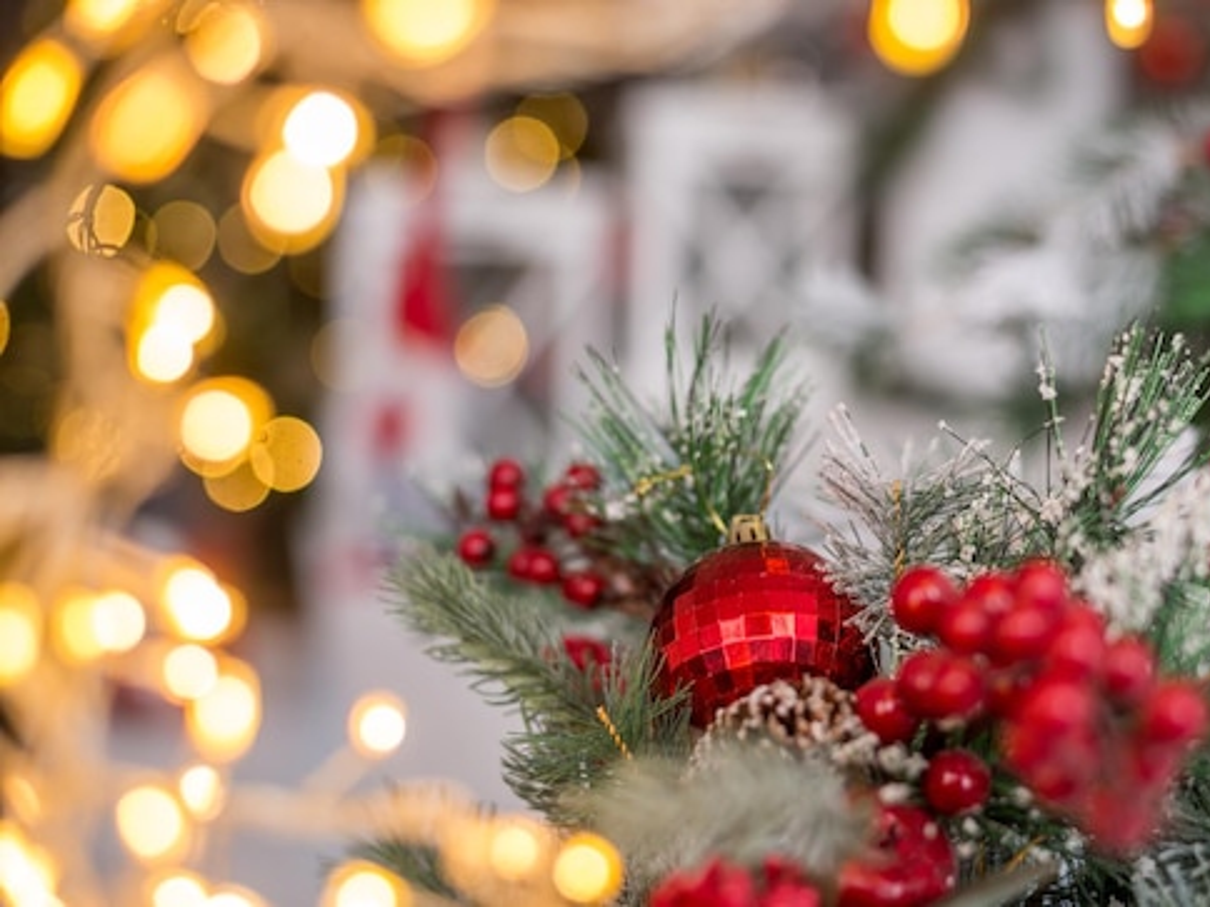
<question>Quick one: depth of the red berry cluster located at (1036, 700)? Use a full sentence.</question>
<answer>The depth of the red berry cluster located at (1036, 700) is 0.502 m.</answer>
<question>How far away from the viewer does the red christmas ornament ball sit? Use a full sentence.</question>
<answer>Seen from the camera, the red christmas ornament ball lies at a depth of 0.629 m.</answer>
<question>If I'm looking through this camera, how far away is the pine branch located at (536, 683)? Use a full sentence.</question>
<answer>The pine branch located at (536, 683) appears at a camera distance of 0.652 m.</answer>
<question>Please tell me the depth of the pine cone located at (796, 723) as seen from the camera. Use a full sentence.</question>
<answer>Measured from the camera, the pine cone located at (796, 723) is 0.609 m away.</answer>
